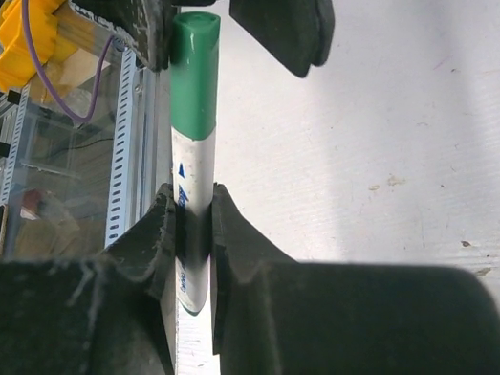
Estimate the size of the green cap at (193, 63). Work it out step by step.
Actual span: about 3.2 cm
Endpoints: (190, 138), (196, 11)
Apparent span = sqrt((196 - 190)^2 + (138 - 11)^2) = 127 px
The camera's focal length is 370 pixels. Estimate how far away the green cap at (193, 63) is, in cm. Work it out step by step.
Distance = focal length * actual span / apparent span = 370 * 3.2 / 127 = 9.3 cm
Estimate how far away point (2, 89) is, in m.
0.803
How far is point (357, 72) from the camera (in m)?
0.287
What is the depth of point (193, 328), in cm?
32.2
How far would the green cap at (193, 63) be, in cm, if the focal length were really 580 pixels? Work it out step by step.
Distance = focal length * actual span / apparent span = 580 * 3.2 / 127 = 14.6 cm
